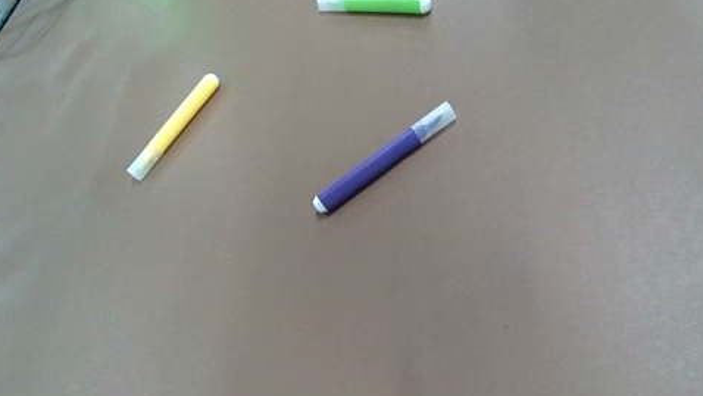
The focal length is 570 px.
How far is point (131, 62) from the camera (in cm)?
66.7
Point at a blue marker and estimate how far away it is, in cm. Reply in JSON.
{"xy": [441, 117], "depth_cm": 44.5}
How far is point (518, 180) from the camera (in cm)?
39.8
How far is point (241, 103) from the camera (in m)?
0.554
